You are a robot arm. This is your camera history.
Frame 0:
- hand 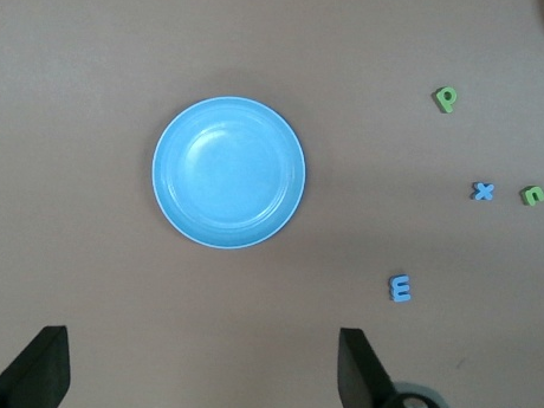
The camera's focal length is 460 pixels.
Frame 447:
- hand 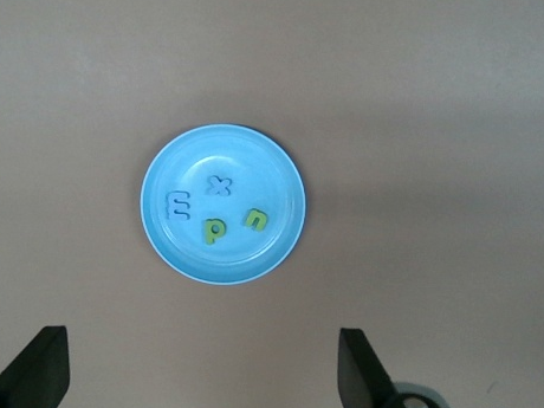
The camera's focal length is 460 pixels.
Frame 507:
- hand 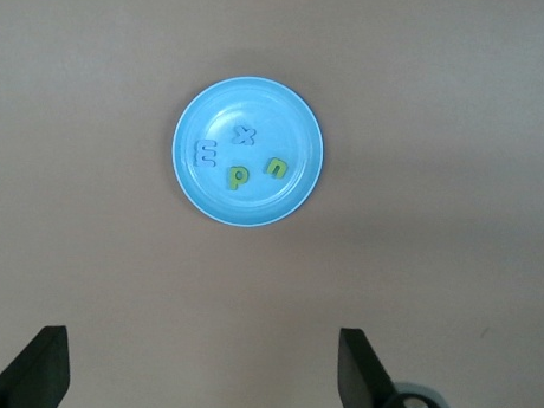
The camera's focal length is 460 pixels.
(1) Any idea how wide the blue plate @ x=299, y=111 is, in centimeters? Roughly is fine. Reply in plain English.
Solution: Side to side, the width of the blue plate @ x=299, y=111 is about 20 centimeters.
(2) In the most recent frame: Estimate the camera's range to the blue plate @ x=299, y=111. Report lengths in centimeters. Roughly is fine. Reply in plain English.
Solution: The depth of the blue plate @ x=299, y=111 is 61 centimeters.
